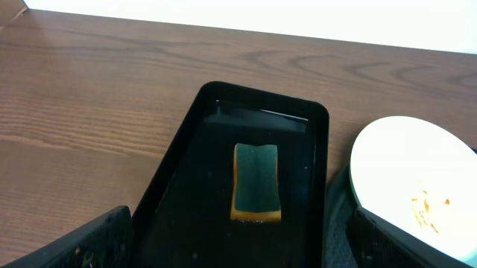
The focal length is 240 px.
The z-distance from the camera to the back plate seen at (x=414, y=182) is 300 millimetres.
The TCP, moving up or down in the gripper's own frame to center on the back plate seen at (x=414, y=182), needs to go 114 millimetres down.
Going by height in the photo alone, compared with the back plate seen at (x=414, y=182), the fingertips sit lower.
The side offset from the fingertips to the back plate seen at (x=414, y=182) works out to 217 millimetres to the right.
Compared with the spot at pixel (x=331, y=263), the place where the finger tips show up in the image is higher.
